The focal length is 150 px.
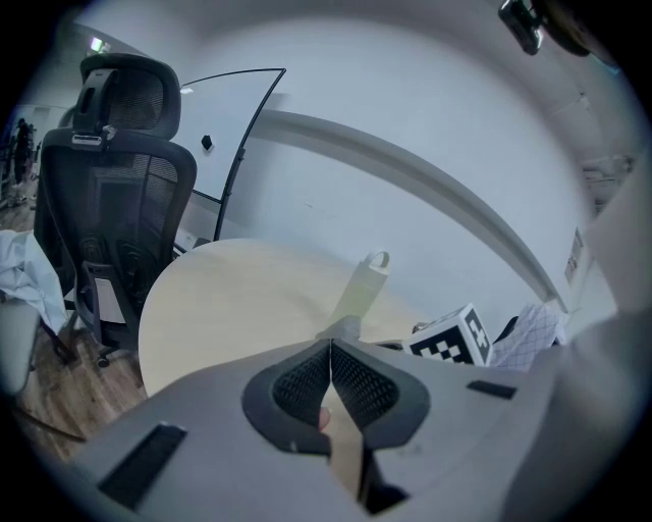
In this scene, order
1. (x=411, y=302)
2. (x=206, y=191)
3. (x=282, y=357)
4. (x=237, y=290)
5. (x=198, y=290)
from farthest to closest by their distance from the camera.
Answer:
(x=411, y=302) > (x=206, y=191) > (x=237, y=290) > (x=198, y=290) > (x=282, y=357)

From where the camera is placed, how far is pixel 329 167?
2.907 feet

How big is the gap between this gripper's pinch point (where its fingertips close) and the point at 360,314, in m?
0.18

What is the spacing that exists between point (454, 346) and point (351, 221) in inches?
34.96

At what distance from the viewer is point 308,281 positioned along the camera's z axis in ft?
1.67

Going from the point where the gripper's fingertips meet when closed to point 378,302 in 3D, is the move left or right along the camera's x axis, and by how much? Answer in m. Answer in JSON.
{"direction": "right", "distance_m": 0.196}

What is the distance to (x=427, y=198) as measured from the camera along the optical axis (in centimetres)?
80.3

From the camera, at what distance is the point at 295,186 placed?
0.95 metres

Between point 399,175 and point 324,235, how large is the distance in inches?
23.60

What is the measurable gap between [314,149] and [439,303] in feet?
4.42

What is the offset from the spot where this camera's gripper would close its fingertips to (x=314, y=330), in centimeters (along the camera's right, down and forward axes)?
(-3.4, 9.6, 19.7)

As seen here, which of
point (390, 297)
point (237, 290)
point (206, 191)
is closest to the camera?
point (237, 290)

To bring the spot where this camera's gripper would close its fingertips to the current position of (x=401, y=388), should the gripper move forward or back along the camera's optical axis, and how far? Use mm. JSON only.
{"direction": "back", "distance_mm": 63}

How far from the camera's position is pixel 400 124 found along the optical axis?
2.041 feet

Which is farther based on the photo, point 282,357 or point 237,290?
point 237,290

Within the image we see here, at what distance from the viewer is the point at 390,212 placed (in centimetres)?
87.1

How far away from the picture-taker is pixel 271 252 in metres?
0.62

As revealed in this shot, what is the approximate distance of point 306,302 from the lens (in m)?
0.40

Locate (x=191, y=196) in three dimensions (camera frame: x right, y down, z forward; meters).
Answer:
(-1.253, -0.594, 1.085)

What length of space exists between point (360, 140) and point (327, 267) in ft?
2.55

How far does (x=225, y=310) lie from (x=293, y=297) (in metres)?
0.17

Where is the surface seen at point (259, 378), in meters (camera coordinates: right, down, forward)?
(-0.031, 0.054, 0.057)

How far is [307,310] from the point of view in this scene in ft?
1.19

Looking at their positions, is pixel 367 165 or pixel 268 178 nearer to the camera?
pixel 367 165

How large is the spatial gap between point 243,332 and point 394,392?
10.10 inches

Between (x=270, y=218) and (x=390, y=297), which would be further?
(x=270, y=218)

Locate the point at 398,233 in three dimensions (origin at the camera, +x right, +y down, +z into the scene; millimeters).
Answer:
(443, -162, 886)
